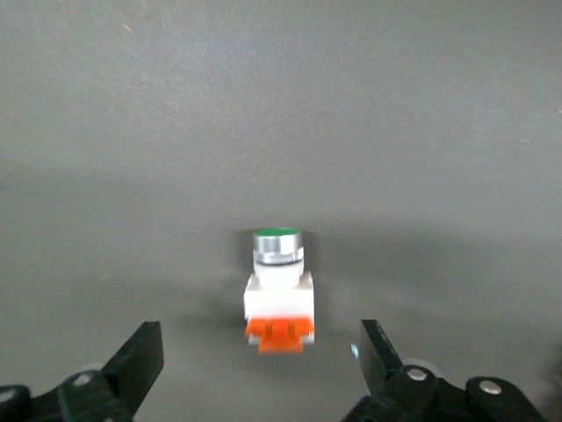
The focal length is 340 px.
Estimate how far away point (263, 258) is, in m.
0.19
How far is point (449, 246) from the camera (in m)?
0.21
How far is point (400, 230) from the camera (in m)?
0.20
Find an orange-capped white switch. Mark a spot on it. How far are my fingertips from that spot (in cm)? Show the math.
Where the fingertips would meet: pixel (262, 343), depth ≈ 16.4 cm
Orange-capped white switch: pixel (279, 289), depth ≈ 18.6 cm
Ahead = object depth - fingertip depth = 18.6 - 16.4 = 2.2 cm
Right of the fingertips ≈ 0.8 cm
Down from the fingertips ≈ -2.1 cm
Total distance = sqrt(ahead^2 + right^2 + down^2) = sqrt(2.2^2 + 0.8^2 + (-2.1)^2) = 3.1 cm
